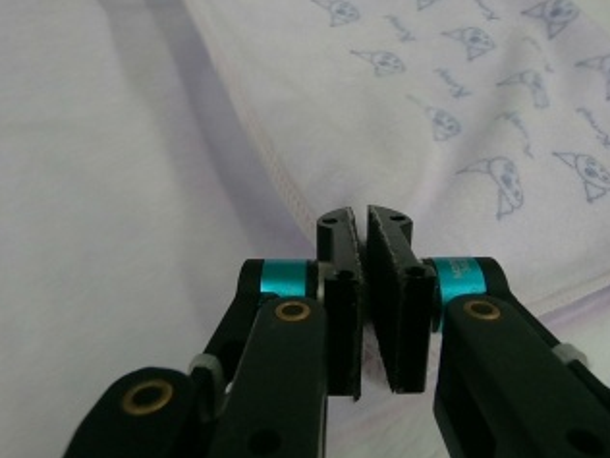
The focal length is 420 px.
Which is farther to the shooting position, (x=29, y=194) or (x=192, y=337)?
(x=29, y=194)

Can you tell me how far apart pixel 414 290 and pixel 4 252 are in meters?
0.178

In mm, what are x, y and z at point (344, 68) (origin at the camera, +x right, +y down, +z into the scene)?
(22, -87, 227)

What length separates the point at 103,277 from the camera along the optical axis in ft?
0.568

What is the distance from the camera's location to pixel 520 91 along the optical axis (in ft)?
0.711

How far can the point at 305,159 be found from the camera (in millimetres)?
189

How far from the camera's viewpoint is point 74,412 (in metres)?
0.147

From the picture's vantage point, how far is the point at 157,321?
0.164 meters

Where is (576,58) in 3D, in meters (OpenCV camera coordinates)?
(0.152, -0.095, 0.229)

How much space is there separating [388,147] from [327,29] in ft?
0.304

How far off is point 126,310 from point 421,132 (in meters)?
0.154

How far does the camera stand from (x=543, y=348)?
0.195 feet

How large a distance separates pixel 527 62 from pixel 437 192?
4.34 inches

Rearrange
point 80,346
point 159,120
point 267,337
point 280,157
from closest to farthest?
1. point 267,337
2. point 80,346
3. point 280,157
4. point 159,120

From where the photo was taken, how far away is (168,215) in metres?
0.188

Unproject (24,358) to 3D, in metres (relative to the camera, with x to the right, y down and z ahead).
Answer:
(-0.104, 0.048, 0.157)

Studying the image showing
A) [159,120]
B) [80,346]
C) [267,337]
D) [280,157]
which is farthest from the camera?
[159,120]

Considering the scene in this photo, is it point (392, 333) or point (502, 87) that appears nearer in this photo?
point (392, 333)

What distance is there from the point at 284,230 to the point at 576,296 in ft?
0.402

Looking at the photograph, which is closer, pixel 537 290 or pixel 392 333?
pixel 392 333

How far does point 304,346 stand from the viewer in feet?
0.203

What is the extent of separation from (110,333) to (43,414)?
3.3 centimetres

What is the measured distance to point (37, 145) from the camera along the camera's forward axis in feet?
0.683
